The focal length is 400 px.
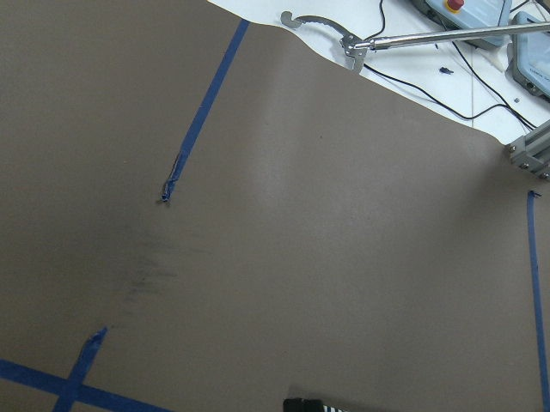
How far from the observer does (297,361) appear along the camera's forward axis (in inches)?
12.29

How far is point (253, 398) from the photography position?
0.951 ft

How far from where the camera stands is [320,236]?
36.7cm

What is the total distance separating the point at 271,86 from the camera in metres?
0.42

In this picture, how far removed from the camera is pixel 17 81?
0.33 metres

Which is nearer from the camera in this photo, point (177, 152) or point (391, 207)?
point (177, 152)

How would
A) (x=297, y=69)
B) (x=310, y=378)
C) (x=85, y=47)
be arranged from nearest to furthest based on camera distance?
(x=310, y=378) → (x=85, y=47) → (x=297, y=69)

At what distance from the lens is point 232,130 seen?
1.256 feet

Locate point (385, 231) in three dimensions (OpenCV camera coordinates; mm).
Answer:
(109, 23, 395)

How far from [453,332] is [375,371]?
0.310 feet

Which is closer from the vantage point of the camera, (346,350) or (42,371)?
(42,371)

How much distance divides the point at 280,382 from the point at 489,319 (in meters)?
0.23

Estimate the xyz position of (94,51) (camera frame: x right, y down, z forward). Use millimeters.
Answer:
(-167, -145, 367)

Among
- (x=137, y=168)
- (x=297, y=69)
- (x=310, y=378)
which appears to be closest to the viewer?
(x=310, y=378)

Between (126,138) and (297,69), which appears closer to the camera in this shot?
(126,138)

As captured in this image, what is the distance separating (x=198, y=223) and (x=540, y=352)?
0.36 meters

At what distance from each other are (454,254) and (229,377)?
0.26 meters

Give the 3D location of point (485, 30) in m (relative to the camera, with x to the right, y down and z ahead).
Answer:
(0.380, -0.323, 0.722)

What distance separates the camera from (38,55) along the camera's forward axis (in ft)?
1.14

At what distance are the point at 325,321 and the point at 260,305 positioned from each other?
0.06 metres

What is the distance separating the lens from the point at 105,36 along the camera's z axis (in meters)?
0.38

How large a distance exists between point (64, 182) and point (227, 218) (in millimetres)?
130

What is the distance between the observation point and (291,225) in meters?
0.36
